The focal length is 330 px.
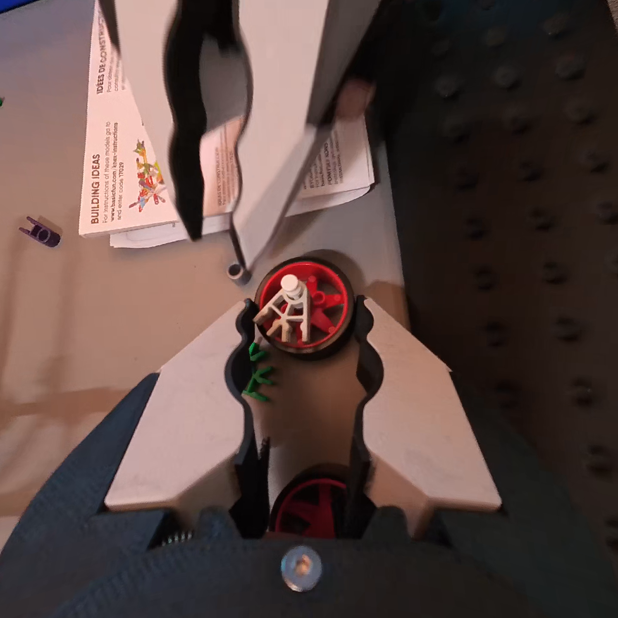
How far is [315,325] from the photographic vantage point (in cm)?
14.3

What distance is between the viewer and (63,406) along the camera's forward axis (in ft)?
0.547

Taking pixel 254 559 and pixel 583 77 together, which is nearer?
pixel 254 559

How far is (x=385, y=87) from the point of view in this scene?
165 millimetres

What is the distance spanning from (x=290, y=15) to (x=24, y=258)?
0.201 m

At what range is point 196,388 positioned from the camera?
85 mm

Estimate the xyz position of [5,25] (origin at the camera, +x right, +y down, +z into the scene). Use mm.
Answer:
(-222, -205, 261)

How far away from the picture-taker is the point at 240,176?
4.64 inches

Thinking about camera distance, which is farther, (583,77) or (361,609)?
(583,77)

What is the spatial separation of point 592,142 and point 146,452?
7.31 inches

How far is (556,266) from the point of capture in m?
0.125

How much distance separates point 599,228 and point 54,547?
18.0cm

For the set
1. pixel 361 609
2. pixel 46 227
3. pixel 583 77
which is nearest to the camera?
pixel 361 609

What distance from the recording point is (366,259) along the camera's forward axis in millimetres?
160

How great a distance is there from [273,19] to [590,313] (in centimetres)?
13.5

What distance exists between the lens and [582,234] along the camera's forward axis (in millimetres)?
127

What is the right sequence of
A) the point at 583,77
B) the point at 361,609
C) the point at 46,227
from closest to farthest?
1. the point at 361,609
2. the point at 583,77
3. the point at 46,227

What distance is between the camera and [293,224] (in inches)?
6.79

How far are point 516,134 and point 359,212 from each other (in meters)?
0.069

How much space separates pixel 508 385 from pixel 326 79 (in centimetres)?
11.1

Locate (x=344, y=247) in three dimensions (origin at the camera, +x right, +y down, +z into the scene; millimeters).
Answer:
(17, -28, 164)

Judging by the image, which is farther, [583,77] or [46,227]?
[46,227]

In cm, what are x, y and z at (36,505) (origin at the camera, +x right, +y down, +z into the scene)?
(-5.0, 3.6, 5.8)
